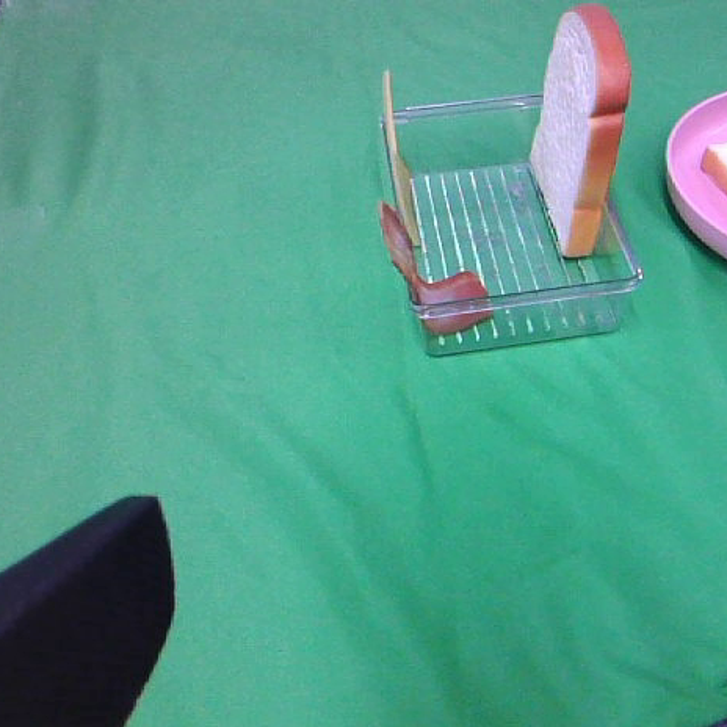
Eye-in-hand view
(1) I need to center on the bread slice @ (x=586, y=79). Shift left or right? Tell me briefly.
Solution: Right, no doubt.
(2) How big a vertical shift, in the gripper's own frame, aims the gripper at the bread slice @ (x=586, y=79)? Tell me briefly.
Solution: Go 5.5 centimetres up.
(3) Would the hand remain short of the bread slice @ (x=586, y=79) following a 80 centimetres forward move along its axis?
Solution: no
